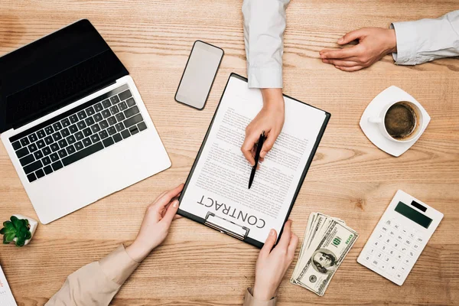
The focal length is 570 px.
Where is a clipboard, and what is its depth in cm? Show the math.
Pixel: (230, 224)
Edges: (215, 229), (299, 100)
Apparent size = √((299 − 215)² + (229 − 100)²) = 154 px
True size ≈ 31.6 cm
Depth = focal length × true size ÷ apparent size = 570 × 31.6 ÷ 154 = 117.0 cm
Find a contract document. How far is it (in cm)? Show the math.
Pixel: (232, 168)
Edges: (216, 228), (287, 96)
Apparent size = √((287 − 216)² + (228 − 96)²) = 150 px
True size ≈ 30.8 cm
Depth = focal length × true size ÷ apparent size = 570 × 30.8 ÷ 150 = 117.0 cm
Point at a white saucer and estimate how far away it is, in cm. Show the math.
Pixel: (377, 111)
Edges: (386, 152), (392, 86)
Apparent size = √((392 − 386)² + (152 − 86)²) = 66 px
True size ≈ 13.8 cm
Depth = focal length × true size ÷ apparent size = 570 × 13.8 ÷ 66 = 119.2 cm
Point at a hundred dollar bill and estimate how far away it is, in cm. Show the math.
Pixel: (327, 257)
Edges: (307, 288), (346, 226)
Apparent size = √((346 − 307)² + (288 − 226)²) = 73 px
True size ≈ 15.3 cm
Depth = focal length × true size ÷ apparent size = 570 × 15.3 ÷ 73 = 119.5 cm
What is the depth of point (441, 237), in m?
1.187
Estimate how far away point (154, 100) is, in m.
1.173
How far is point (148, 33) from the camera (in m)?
1.176
